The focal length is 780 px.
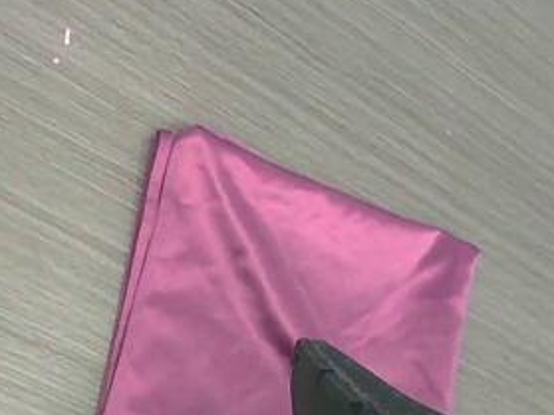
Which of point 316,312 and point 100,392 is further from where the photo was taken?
point 316,312

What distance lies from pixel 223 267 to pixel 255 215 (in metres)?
0.041

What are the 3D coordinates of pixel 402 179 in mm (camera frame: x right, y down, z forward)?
(85, -19, 569)

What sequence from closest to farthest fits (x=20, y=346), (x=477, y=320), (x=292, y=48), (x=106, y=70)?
1. (x=20, y=346)
2. (x=106, y=70)
3. (x=292, y=48)
4. (x=477, y=320)

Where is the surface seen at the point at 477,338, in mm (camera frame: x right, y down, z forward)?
(140, 94, 575)

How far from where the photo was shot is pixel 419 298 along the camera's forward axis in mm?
554

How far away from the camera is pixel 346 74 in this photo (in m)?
0.561

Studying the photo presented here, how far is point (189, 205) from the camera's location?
472 millimetres

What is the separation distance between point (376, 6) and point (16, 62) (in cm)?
27.3

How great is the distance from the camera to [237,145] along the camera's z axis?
493 millimetres

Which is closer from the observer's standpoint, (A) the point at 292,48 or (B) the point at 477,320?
(A) the point at 292,48

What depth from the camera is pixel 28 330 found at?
40.5 cm

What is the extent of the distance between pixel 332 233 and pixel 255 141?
3.12 inches

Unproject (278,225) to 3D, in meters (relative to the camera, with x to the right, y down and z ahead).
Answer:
(0.000, 0.012, 0.503)

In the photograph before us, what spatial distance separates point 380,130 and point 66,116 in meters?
0.228

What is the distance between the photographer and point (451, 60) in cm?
61.9

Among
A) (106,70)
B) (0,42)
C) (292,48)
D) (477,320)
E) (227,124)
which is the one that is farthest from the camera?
(477,320)

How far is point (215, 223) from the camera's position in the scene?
1.571 ft

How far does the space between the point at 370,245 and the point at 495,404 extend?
0.490 feet

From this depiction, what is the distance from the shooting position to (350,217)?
1.747 ft

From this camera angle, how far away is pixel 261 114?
517mm

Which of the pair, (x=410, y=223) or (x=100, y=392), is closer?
(x=100, y=392)

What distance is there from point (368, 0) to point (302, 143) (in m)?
0.129
